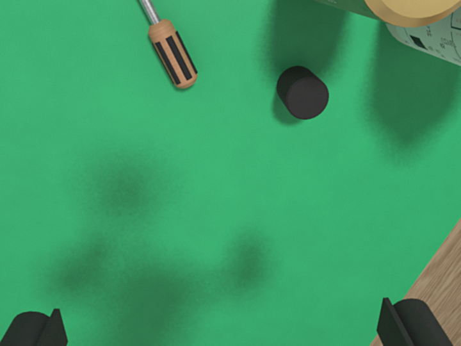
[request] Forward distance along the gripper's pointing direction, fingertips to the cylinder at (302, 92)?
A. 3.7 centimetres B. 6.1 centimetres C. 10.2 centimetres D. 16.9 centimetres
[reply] D
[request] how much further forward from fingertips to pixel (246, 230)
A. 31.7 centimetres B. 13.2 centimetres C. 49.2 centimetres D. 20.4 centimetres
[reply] D
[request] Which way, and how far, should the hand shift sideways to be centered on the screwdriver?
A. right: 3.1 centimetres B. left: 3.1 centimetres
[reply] B
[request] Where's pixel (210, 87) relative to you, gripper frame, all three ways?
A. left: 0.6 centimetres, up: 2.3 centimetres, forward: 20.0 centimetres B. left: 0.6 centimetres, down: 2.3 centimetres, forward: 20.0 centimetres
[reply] A
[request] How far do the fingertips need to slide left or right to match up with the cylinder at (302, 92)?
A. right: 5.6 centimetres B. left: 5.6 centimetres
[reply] A
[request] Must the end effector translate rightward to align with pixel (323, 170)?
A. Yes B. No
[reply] A
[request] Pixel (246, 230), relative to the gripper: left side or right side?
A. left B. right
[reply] B
